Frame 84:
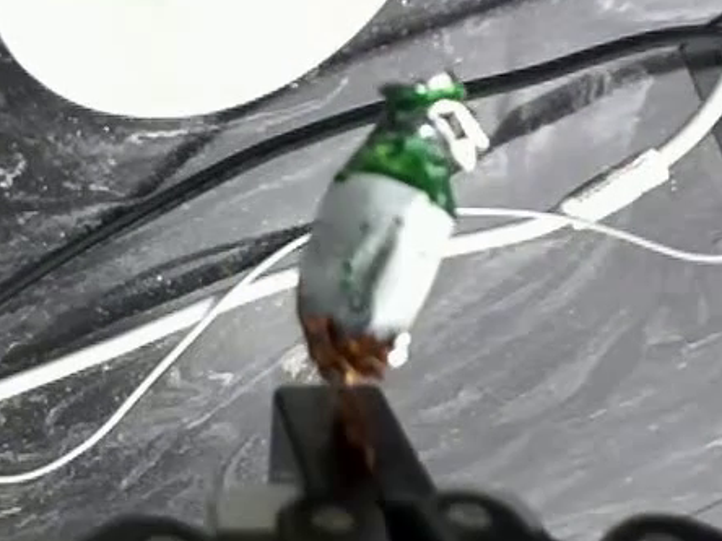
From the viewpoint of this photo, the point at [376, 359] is 0.155m away.
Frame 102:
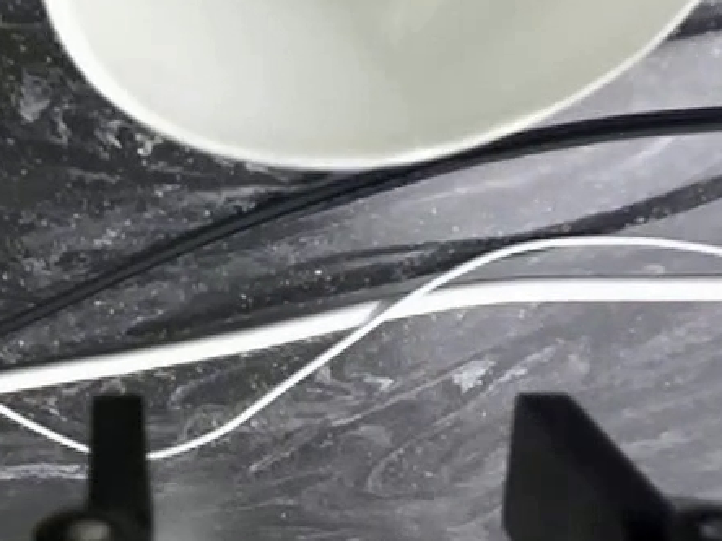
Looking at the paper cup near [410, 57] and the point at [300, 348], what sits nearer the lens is the paper cup near [410, 57].
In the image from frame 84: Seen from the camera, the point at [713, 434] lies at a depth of 0.922m.
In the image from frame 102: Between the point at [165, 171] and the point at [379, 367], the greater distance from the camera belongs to the point at [379, 367].
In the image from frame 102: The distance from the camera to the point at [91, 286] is 0.400m.
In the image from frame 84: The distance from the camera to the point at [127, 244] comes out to 0.469m.
